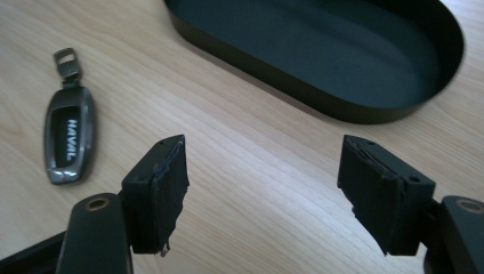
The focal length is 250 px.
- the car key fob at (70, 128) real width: 1.6 inches
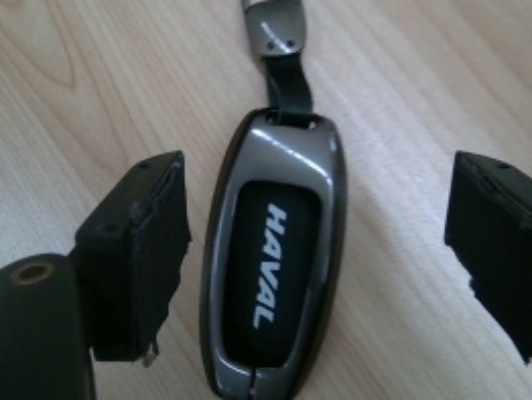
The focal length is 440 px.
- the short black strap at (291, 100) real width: 0.5 inches
